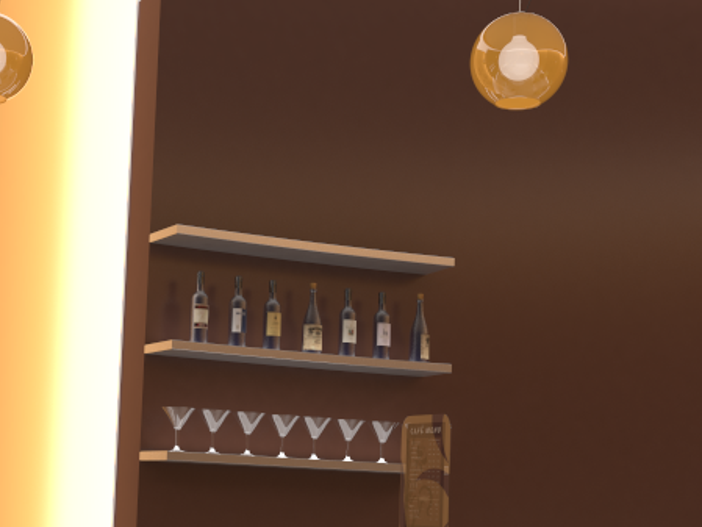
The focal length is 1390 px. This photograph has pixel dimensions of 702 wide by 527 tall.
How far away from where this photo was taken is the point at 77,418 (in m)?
6.04

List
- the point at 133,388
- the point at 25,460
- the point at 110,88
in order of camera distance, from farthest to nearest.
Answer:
the point at 110,88 → the point at 25,460 → the point at 133,388

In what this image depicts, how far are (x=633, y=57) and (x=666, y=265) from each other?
3.16 feet

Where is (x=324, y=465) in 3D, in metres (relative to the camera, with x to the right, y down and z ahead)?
(-0.10, 0.80, 5.48)

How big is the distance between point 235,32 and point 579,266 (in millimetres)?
1861

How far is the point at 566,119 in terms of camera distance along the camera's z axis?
6.44 metres

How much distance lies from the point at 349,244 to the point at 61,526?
1.75 metres

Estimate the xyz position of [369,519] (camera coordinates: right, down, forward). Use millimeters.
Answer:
(80, 1079, 5814)

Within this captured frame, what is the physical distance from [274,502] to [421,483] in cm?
159

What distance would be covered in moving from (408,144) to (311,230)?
2.02ft

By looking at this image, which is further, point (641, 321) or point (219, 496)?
point (641, 321)

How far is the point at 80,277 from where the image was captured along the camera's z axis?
20.1 feet

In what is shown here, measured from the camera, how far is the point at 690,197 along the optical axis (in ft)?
21.5

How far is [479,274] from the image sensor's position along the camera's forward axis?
619 cm

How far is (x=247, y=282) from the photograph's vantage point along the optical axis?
225 inches

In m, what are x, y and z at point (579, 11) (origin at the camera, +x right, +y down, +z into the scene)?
(1.02, -1.13, 6.55)

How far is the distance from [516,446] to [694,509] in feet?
2.88

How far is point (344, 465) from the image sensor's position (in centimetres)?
552

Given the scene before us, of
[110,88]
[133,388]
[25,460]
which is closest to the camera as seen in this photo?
[133,388]

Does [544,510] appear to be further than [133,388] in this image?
Yes

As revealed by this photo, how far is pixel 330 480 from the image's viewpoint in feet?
18.9

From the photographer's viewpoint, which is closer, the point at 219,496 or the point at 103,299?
the point at 219,496

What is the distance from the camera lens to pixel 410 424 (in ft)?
13.9
